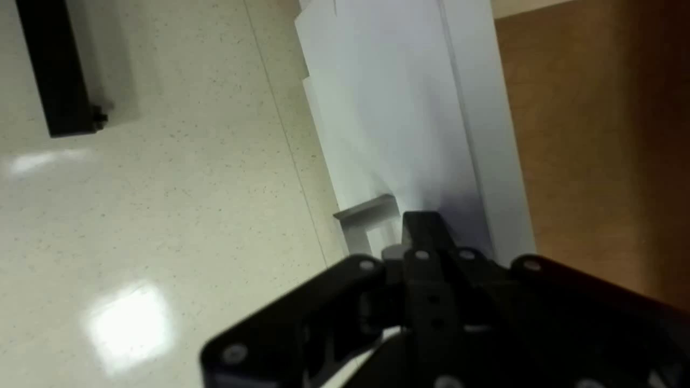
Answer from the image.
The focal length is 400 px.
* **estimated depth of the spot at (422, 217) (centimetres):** 16
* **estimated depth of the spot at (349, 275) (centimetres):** 11
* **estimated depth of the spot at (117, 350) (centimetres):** 83
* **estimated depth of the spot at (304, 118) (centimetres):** 94
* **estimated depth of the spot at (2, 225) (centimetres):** 73
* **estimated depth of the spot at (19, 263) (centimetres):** 75
